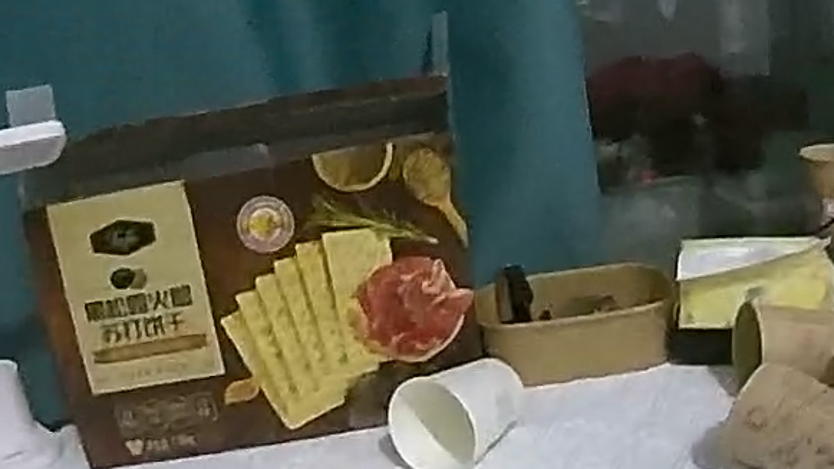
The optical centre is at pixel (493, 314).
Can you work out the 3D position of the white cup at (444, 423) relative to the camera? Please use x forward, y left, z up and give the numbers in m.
(0.592, 0.045, -0.076)
